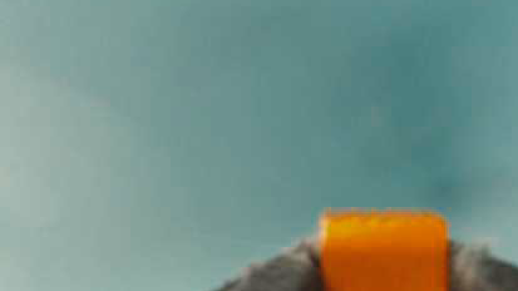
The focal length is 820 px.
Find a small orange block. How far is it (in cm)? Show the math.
Location: (383, 260)
Endpoints: (322, 278), (447, 278)
Size in pixels = 447 − 322 = 125 px
Physical size ≈ 2.1 cm
Distance = focal length × physical size / size in pixels = 820 × 2.1 / 125 = 13.8 cm
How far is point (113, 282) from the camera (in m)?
0.210
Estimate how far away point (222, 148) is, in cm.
20.8
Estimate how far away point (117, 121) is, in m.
0.207
